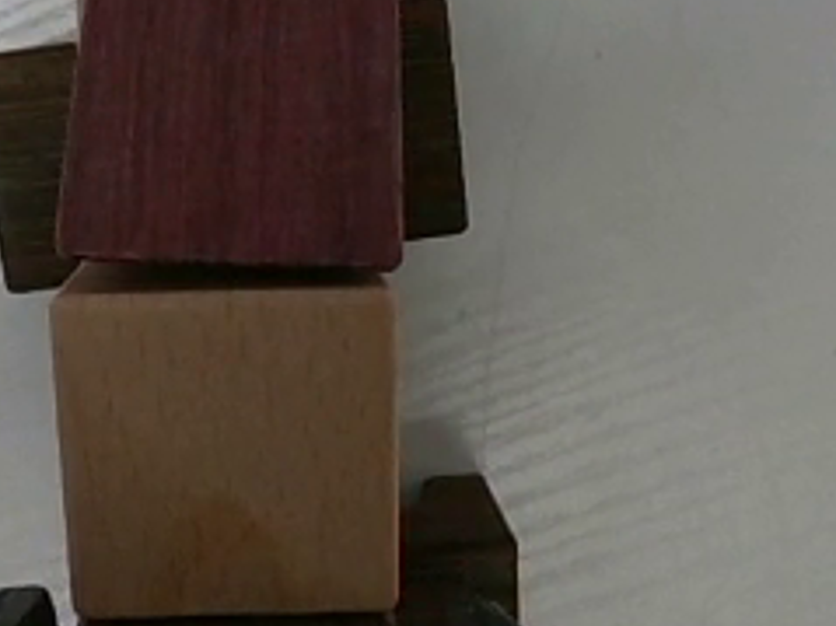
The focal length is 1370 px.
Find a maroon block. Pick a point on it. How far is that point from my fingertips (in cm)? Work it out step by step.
Where the fingertips would meet: pixel (243, 625), depth: about 14.9 cm
Maroon block: pixel (232, 124), depth: about 12.1 cm
Ahead = object depth - fingertip depth = 12.1 - 14.9 = -2.8 cm
Right of the fingertips: about 0.0 cm
Down from the fingertips: about -4.8 cm
Total distance = sqrt(ahead^2 + right^2 + down^2) = sqrt((-2.8)^2 + 0.0^2 + (-4.8)^2) = 5.6 cm
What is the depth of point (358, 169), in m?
0.120
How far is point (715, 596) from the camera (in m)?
0.222
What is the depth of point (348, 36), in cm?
12.7
